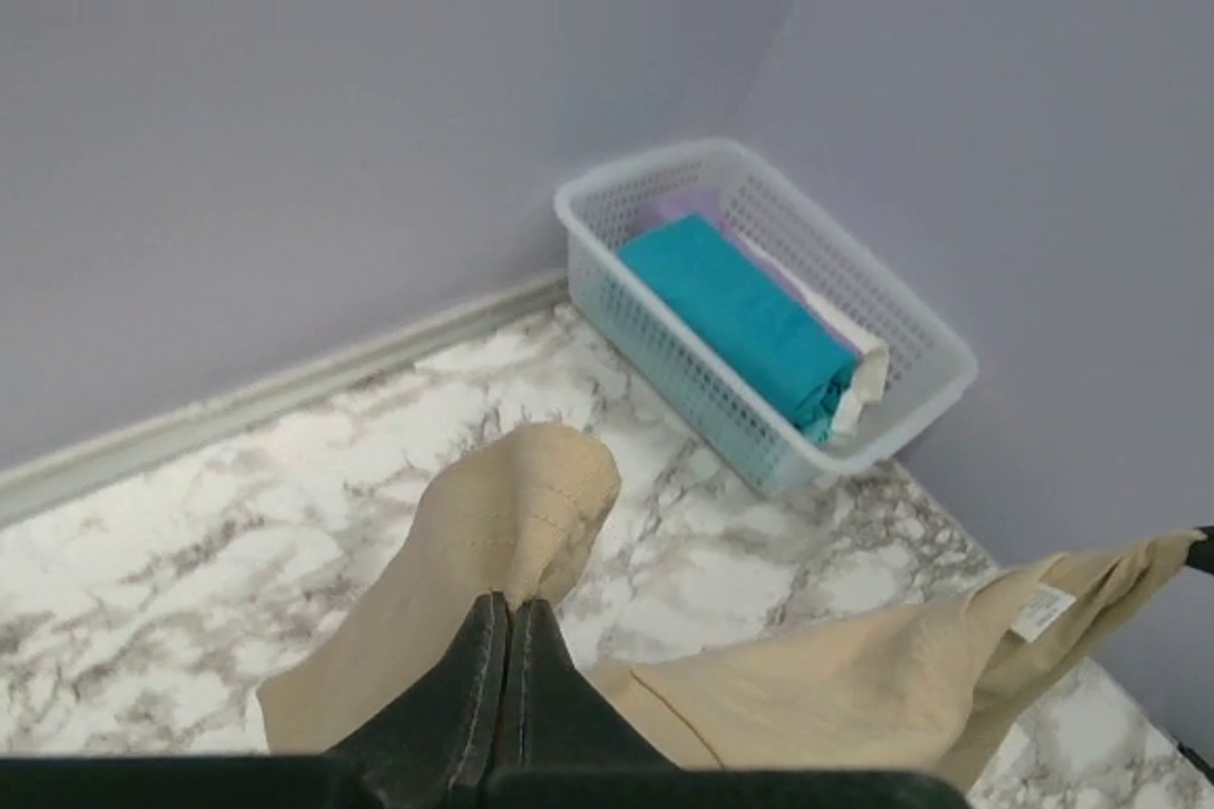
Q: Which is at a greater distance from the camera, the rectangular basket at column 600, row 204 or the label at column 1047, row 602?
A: rectangular basket
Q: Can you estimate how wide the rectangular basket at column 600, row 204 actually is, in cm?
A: 35.1
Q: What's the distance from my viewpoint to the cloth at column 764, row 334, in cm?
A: 63.8
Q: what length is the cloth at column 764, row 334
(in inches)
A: 8.3
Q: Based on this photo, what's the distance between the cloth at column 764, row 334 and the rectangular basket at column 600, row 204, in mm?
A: 203
